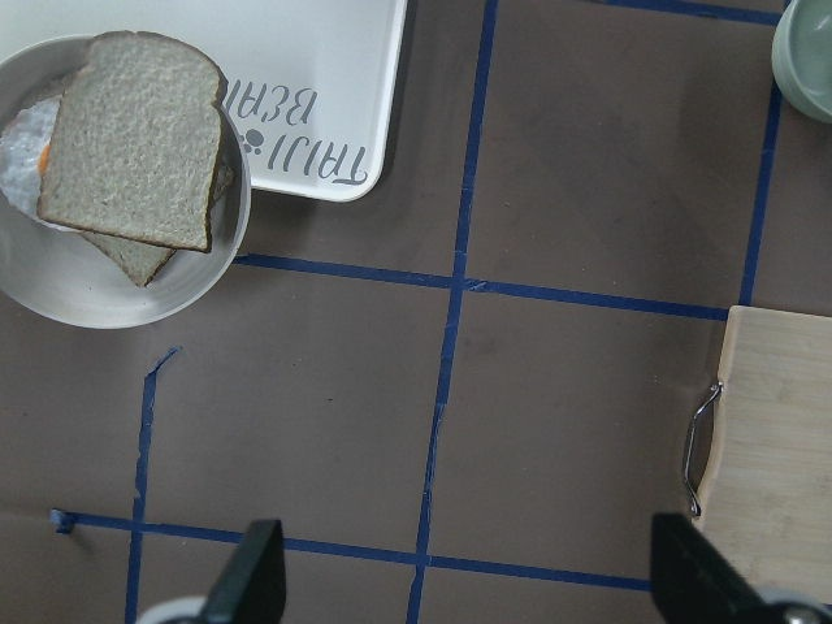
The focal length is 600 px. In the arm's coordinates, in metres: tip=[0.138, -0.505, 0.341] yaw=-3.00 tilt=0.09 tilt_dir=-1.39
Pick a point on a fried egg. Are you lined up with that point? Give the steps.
Fried egg: pixel (24, 139)
Where the gripper would land: (436, 372)
Error right in the image ≈ -0.261 m
Error up in the image ≈ 0.168 m
Image right, in the arm's axes = (cos(yaw), sin(yaw)) = (cos(-3.00), sin(-3.00)) = (-0.990, -0.141)
Image up, in the arm's axes = (-sin(yaw), cos(yaw)) = (0.141, -0.990)
Move = error right * image right + error up * image up = -0.261 * (-0.990, -0.141) + 0.168 * (0.141, -0.990) = (0.282, -0.130) m
New position = tip + move = (0.138, -0.505) + (0.282, -0.130) = (0.420, -0.635) m
Distance to move = sqrt(0.282^2 + (-0.130)^2) = 0.311 m
Lined up (within 0.02 m)? 0.311 >= 0.02, so no
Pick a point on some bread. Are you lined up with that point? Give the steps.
Bread: pixel (137, 137)
Where the gripper would land: (436, 372)
Error right in the image ≈ -0.182 m
Error up in the image ≈ 0.163 m
Image right, in the arm's axes = (cos(yaw), sin(yaw)) = (cos(-3.00), sin(-3.00)) = (-0.990, -0.141)
Image up, in the arm's axes = (-sin(yaw), cos(yaw)) = (0.141, -0.990)
Move = error right * image right + error up * image up = -0.182 * (-0.990, -0.141) + 0.163 * (0.141, -0.990) = (0.203, -0.136) m
New position = tip + move = (0.138, -0.505) + (0.203, -0.136) = (0.341, -0.641) m
Distance to move = sqrt(0.203^2 + (-0.136)^2) = 0.244 m
Lined up (within 0.02 m)? 0.244 >= 0.02, so no
